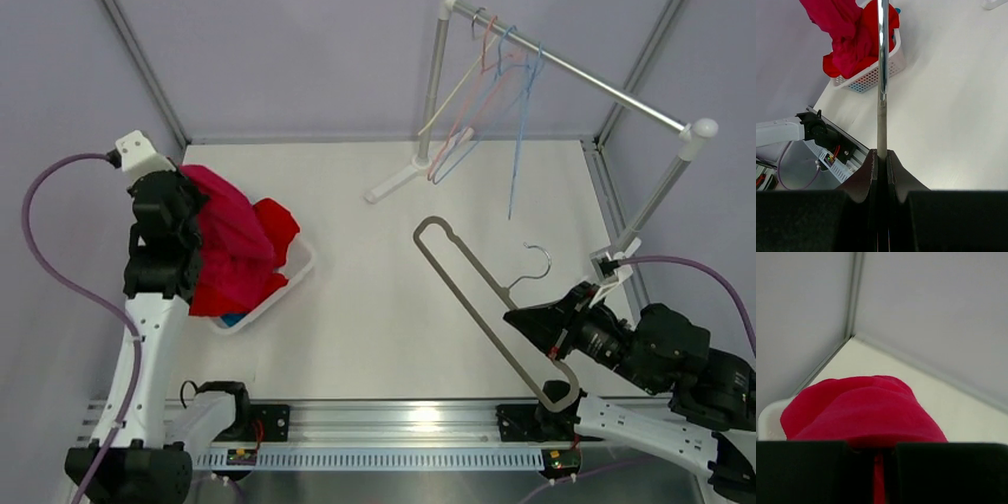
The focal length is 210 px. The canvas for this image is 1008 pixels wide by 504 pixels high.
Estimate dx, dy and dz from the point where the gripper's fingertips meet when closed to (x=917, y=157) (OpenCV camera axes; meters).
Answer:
(0.087, 0.056, 0.351)

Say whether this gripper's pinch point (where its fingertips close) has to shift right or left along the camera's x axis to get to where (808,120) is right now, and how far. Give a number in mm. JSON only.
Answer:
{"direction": "left", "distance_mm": 208}

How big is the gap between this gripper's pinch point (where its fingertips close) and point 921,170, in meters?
0.355

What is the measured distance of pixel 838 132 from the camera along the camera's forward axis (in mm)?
696

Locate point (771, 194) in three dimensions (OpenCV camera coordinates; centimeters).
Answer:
(-1.9, 1.2, 3.5)

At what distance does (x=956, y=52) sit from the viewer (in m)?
0.551

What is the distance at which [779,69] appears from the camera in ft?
2.606

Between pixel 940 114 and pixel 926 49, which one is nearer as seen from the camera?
pixel 940 114

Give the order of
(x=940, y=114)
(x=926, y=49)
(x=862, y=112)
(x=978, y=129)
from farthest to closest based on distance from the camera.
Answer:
(x=862, y=112) → (x=926, y=49) → (x=940, y=114) → (x=978, y=129)

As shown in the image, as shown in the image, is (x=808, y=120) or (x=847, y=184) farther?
(x=808, y=120)

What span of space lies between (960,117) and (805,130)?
1.350 ft

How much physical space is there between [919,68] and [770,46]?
54.4cm

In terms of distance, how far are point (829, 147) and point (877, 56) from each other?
1.052 feet

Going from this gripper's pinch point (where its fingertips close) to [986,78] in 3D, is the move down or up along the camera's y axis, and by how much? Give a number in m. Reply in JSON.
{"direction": "up", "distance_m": 0.131}

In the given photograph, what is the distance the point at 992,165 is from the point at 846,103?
52.7 cm

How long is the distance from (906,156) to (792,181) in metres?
0.486

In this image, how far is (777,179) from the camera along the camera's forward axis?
835 mm

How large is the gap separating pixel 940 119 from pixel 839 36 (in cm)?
34.6

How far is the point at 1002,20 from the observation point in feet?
1.657

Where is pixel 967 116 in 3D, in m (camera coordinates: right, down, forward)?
(0.194, -0.021, 0.464)

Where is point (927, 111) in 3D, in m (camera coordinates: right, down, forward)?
(0.118, -0.039, 0.535)

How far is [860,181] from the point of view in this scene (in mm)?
92

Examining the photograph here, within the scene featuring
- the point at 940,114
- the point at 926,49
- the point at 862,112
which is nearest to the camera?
the point at 940,114

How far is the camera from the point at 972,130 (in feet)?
1.461

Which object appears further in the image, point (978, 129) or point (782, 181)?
point (782, 181)

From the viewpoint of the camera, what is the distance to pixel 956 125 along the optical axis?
1.551 ft

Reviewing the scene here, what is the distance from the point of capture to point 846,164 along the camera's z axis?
0.635 metres
